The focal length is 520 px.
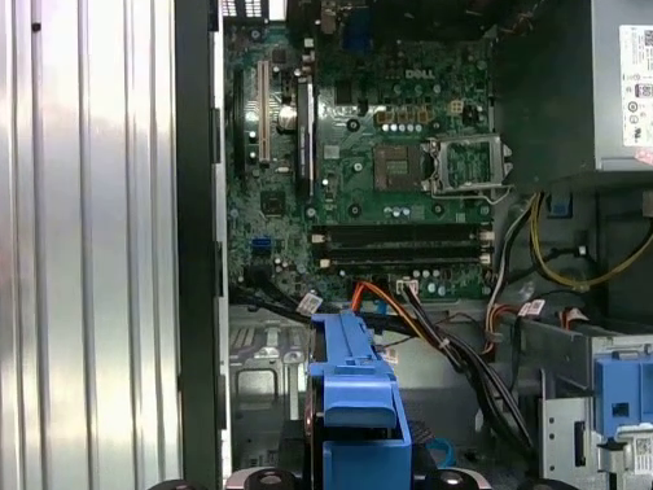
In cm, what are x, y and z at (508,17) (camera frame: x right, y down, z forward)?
(14.7, -18.4, 41.6)

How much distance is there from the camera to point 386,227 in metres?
0.451

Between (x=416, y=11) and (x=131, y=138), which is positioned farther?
(x=131, y=138)

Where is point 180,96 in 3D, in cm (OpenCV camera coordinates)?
(-8.1, -8.3, 28.5)

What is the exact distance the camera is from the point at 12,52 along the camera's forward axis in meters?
0.445

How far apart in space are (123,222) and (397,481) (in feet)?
1.281

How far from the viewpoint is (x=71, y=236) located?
1.471ft

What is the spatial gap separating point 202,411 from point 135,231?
223 millimetres

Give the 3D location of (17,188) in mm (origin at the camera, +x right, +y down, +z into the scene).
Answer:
(-272, -50, 444)

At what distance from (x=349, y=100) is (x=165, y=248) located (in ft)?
0.686

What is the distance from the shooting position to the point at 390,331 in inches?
15.97

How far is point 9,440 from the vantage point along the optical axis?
0.439 metres

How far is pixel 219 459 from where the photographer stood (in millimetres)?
290

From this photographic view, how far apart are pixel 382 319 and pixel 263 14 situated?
0.889 ft

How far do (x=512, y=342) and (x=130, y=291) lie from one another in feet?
1.087

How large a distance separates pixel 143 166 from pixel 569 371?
0.379m

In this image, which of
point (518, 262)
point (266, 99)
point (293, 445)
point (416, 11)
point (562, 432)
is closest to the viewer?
point (293, 445)

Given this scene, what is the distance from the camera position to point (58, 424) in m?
0.444

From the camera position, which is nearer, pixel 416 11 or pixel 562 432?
pixel 562 432

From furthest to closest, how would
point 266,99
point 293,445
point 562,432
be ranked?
1. point 266,99
2. point 562,432
3. point 293,445

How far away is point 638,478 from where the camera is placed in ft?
1.062

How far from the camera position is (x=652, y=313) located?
0.402 metres

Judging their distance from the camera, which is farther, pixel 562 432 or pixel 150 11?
pixel 150 11
